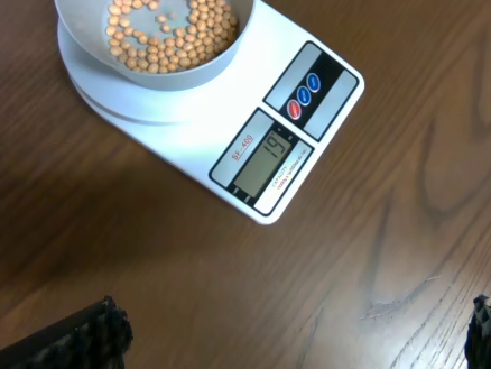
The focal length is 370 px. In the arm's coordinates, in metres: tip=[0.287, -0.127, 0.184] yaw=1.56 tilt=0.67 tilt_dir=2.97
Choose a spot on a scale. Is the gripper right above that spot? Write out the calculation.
Scale: pixel (275, 153)
Where the gripper would land: (268, 292)
Offset right in the picture ≈ 0.002 m
Offset up in the picture ≈ 0.106 m
Picture right, in the arm's axes = (cos(yaw), sin(yaw)) = (cos(1.56), sin(1.56)) = (0.011, 1.000)
Picture up, in the arm's axes = (-sin(yaw), cos(yaw)) = (-1.000, 0.011)
Move = offset right × picture right + offset up × picture up = 0.002 × (0.011, 1.000) + 0.106 × (-1.000, 0.011) = (-0.106, 0.003) m
Goal = tip + move = (0.287, -0.127) + (-0.106, 0.003) = (0.181, -0.124) m
Length of the move = √((-0.106)² + 0.003²) = 0.106 m
Lined up (within 0.02 m)? 0.106 ≥ 0.02, so no
